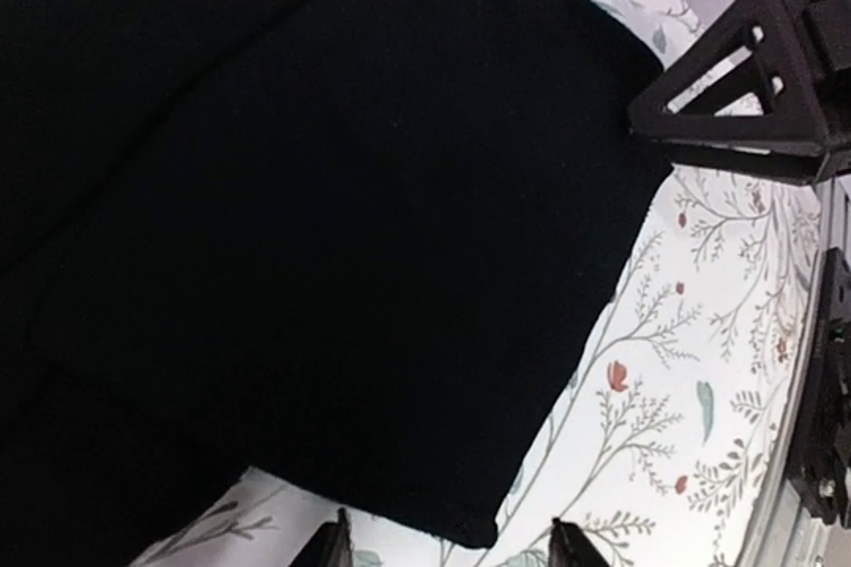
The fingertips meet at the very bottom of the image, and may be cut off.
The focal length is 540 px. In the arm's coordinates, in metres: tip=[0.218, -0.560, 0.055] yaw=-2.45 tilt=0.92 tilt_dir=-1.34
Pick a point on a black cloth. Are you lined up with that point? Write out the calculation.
Black cloth: pixel (300, 182)
Where the gripper would land if it went straight down: (367, 523)
Gap right in the image ≈ -0.025 m
Gap up in the image ≈ 0.089 m
Image right, in the arm's axes = (cos(yaw), sin(yaw)) = (cos(-2.45), sin(-2.45)) = (-0.770, -0.638)
Image up, in the arm's axes = (-sin(yaw), cos(yaw)) = (0.638, -0.770)
Move = gap right × image right + gap up × image up = -0.025 × (-0.770, -0.638) + 0.089 × (0.638, -0.770) = (0.076, -0.053) m
New position = tip + move = (0.218, -0.560) + (0.076, -0.053) = (0.294, -0.613) m
Distance to move = √(0.076² + (-0.053)²) = 0.093 m
Lined up (within 0.02 m)? 0.093 ≥ 0.02, so no
